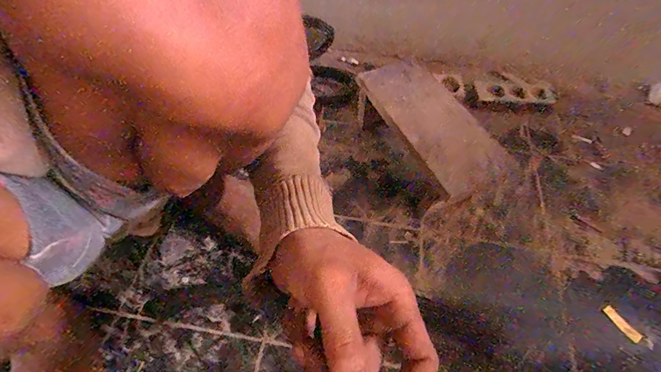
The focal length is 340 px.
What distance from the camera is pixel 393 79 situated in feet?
1.815

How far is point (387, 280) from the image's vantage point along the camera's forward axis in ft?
0.688

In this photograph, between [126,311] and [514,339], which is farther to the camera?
[514,339]

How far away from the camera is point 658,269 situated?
49.7 cm

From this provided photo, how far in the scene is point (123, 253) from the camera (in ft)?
1.607

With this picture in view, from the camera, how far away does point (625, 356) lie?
0.455 m

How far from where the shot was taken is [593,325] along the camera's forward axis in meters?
0.480

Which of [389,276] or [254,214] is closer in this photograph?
[389,276]

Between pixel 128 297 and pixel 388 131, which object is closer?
pixel 128 297

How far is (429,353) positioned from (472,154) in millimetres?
376

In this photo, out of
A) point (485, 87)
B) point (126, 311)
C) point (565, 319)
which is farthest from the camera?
point (485, 87)

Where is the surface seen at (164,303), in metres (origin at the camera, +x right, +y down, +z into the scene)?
(-0.226, 0.160, 0.465)

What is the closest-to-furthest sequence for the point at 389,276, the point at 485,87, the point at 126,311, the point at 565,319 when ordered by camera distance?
the point at 389,276, the point at 126,311, the point at 565,319, the point at 485,87

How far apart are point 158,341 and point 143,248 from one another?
13.5 cm

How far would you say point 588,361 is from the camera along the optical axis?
471 mm

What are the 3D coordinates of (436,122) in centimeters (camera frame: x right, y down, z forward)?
(16.1, -9.6, 51.9)

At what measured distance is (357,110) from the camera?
60.5 centimetres

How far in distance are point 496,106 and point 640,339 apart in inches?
16.42

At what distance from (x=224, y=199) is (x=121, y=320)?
0.665ft

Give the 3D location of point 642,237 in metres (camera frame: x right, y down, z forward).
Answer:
(0.470, 0.077, 0.514)

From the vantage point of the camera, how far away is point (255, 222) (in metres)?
0.490

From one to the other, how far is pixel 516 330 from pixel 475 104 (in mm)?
405

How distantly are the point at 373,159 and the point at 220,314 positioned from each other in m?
0.353
